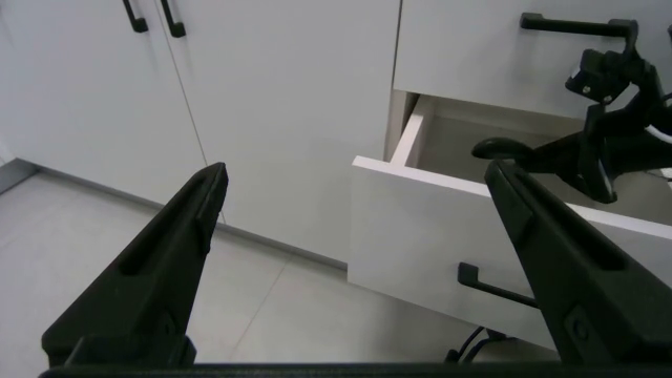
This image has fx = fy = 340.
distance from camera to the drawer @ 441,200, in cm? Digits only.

32.6

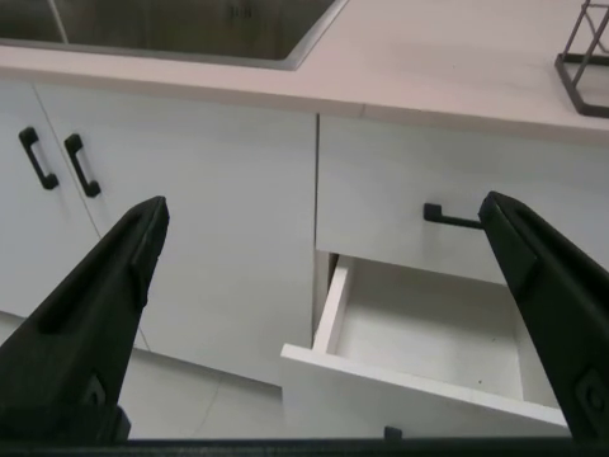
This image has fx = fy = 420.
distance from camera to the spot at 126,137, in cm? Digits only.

53.1

